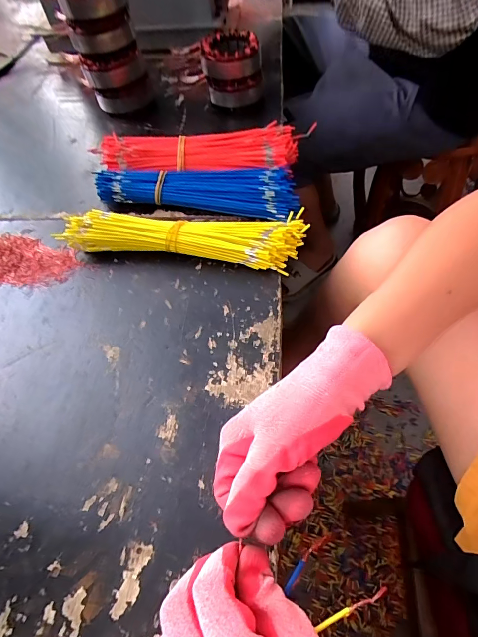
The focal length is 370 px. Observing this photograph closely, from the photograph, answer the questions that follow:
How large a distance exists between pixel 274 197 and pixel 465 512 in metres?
0.411

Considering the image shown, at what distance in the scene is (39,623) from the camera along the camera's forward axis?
0.790ft

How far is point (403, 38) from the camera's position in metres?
0.626

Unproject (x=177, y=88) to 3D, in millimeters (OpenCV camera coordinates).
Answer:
(-98, -375, 662)

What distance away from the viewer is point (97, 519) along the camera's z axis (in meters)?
0.277

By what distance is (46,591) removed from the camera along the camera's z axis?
25.2 centimetres

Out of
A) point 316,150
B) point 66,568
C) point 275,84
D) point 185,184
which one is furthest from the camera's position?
point 316,150

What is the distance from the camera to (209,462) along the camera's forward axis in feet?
0.951

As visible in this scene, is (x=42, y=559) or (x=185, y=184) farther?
(x=185, y=184)

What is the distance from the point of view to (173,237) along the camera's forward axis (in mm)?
418

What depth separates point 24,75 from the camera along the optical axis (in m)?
0.769

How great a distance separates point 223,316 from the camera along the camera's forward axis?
0.377 meters

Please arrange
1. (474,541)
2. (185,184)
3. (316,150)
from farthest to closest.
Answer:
1. (316,150)
2. (185,184)
3. (474,541)

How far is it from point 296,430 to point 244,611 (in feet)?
0.299

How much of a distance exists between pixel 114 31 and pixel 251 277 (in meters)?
0.414

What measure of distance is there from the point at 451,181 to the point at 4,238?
928mm

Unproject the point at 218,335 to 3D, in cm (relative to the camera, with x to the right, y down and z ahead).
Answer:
(-1.9, 1.8, 36.5)

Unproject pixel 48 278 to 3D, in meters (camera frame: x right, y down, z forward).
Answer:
(-0.211, -0.041, 0.436)

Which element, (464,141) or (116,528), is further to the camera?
(464,141)

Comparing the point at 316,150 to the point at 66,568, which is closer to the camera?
the point at 66,568

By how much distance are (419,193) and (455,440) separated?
1065 millimetres

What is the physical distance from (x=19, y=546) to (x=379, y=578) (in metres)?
0.679

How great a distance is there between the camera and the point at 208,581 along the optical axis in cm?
17.4
